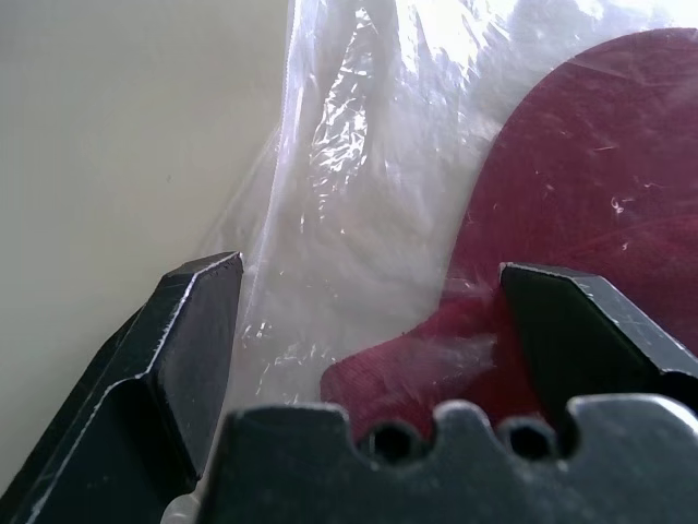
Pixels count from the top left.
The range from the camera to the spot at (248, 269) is 12cm.
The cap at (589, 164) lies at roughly 11cm from the camera.
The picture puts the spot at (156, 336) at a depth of 6cm.
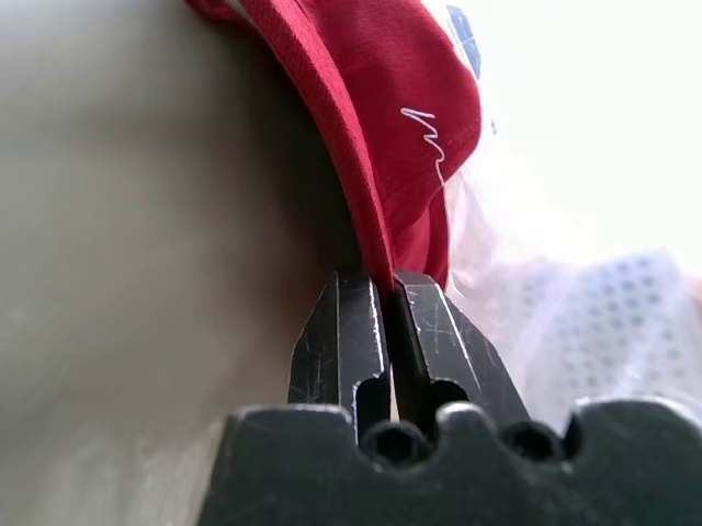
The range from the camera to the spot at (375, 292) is 8cm.
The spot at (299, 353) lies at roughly 7cm from the camera.
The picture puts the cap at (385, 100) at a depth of 12cm.
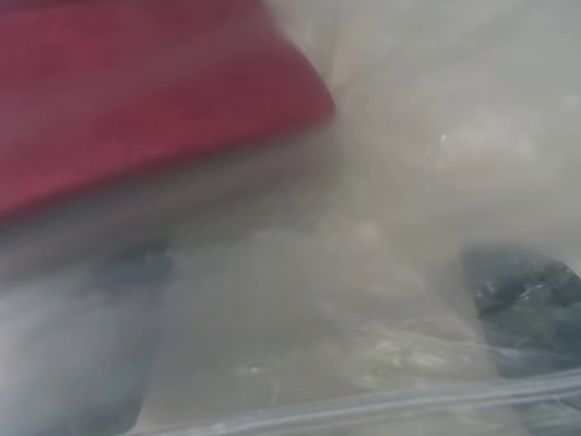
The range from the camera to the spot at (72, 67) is 19cm.
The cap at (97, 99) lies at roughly 18cm from the camera.
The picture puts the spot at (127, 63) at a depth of 19cm.
